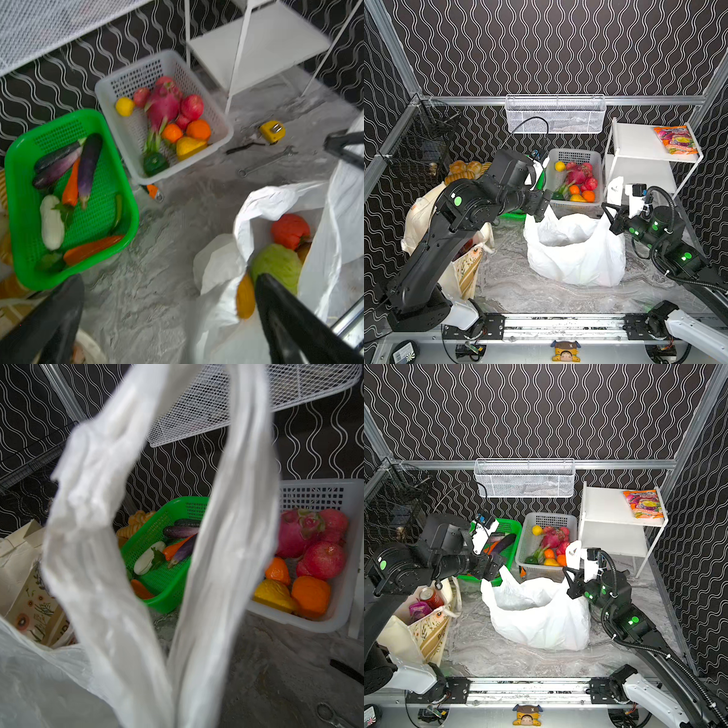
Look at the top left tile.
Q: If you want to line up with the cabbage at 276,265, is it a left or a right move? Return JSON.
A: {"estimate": "right"}
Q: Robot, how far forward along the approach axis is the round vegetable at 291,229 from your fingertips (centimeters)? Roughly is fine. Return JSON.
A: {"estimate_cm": 27}
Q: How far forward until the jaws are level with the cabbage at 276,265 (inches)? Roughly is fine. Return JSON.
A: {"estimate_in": 8}
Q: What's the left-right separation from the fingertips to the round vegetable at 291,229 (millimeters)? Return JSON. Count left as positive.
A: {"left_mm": -258}
